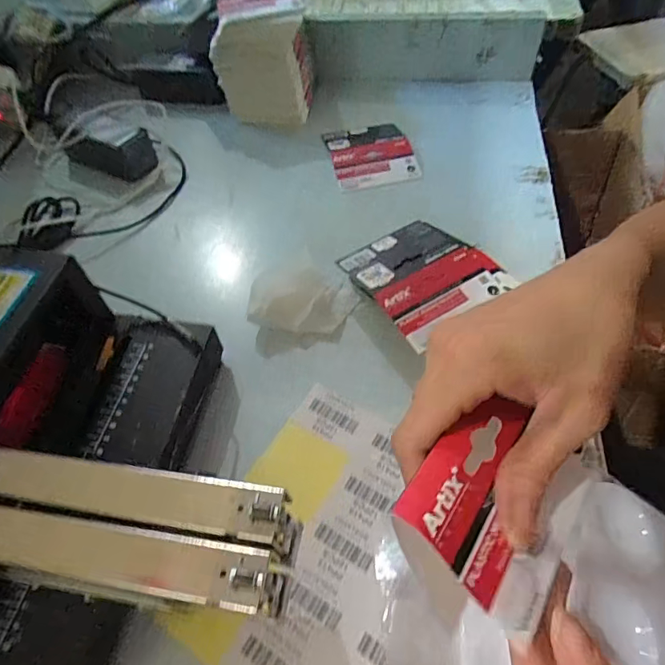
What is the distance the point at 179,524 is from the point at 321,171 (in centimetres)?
44.9

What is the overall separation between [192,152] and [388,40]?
0.331 meters

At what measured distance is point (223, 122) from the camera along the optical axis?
0.651 m

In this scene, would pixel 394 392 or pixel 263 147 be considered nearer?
pixel 394 392

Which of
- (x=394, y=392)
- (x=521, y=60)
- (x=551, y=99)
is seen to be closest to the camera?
(x=394, y=392)

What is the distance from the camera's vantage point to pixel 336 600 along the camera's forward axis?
0.998 feet

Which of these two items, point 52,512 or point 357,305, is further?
point 357,305

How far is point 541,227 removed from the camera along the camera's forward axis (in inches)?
19.74

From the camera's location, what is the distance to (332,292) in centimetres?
45.5

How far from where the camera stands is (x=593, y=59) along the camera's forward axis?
38.36 inches

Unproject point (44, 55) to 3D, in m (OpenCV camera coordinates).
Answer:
(-0.413, -0.397, 0.671)

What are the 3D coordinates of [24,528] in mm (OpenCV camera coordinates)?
(-158, 101, 241)

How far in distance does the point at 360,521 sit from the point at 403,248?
0.779ft

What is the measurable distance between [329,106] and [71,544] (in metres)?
0.615

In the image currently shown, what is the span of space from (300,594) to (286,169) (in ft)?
1.545

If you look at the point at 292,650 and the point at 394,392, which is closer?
the point at 292,650

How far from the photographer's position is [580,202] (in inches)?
33.54

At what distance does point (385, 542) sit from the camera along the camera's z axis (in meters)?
0.324

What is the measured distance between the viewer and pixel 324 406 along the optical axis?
1.272ft

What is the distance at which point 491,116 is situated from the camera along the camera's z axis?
635 millimetres

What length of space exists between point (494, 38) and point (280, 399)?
0.592 meters

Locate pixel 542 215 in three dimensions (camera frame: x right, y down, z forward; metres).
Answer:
(0.229, -0.127, 0.510)

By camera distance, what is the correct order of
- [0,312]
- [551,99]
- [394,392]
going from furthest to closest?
1. [551,99]
2. [394,392]
3. [0,312]
